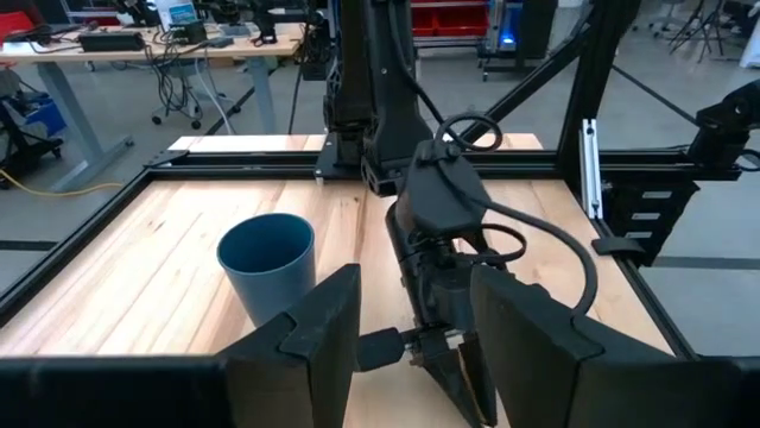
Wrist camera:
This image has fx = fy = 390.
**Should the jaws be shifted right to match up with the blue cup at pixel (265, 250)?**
no

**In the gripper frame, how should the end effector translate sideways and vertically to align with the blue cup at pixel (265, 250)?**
13.3 cm left and 11.2 cm down

